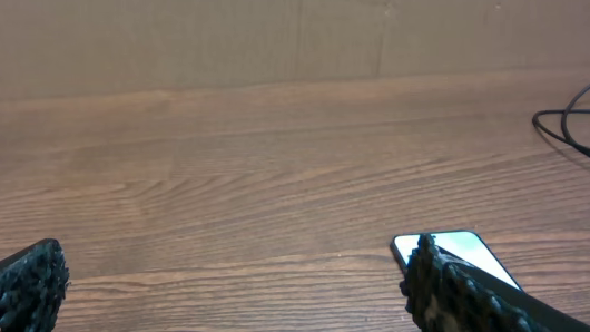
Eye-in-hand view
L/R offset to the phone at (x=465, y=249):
right by 18.2 centimeters
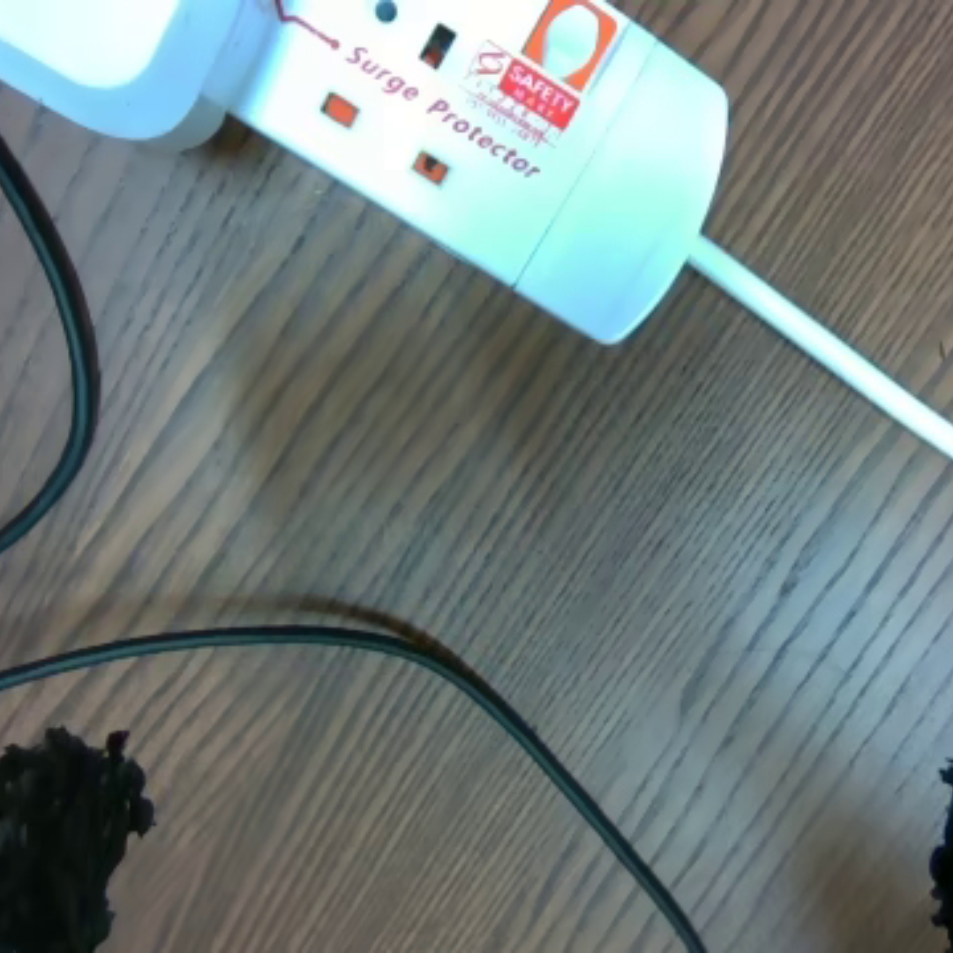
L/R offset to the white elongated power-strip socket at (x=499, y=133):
left by 1.1 centimeters
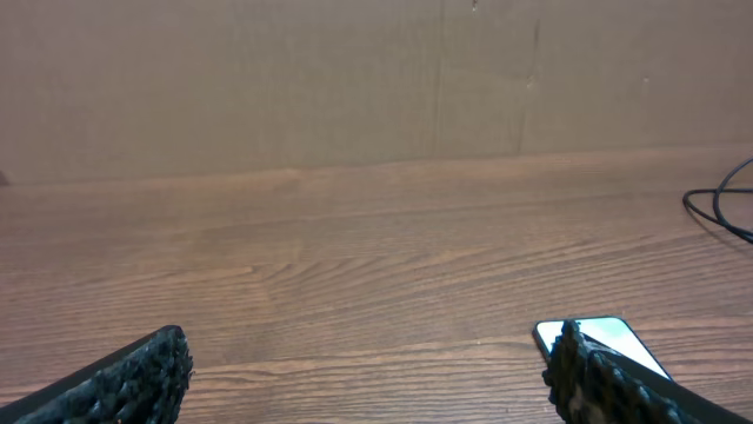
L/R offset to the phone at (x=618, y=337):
right by 18.6 centimeters
